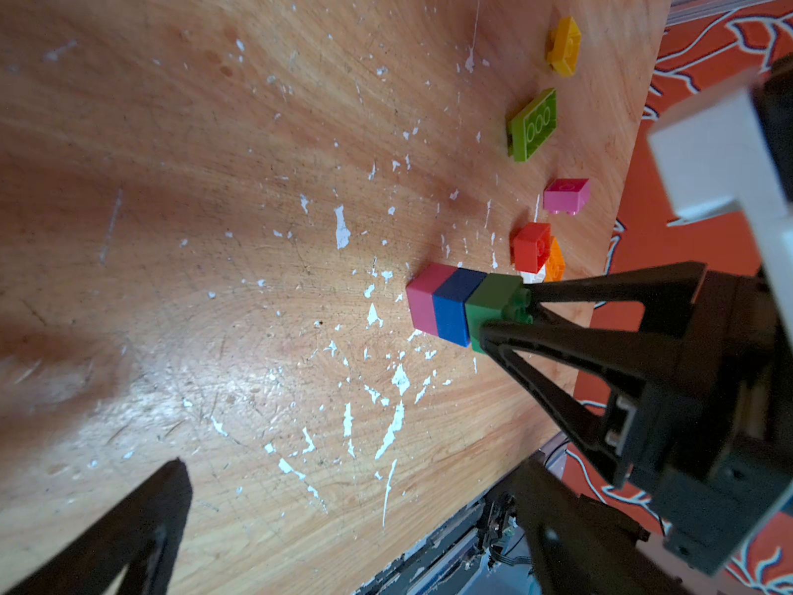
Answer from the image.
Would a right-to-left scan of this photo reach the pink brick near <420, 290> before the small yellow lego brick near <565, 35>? no
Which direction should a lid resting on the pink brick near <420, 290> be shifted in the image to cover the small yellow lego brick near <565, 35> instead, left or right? right
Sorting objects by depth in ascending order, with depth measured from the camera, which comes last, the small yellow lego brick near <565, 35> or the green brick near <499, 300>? the small yellow lego brick
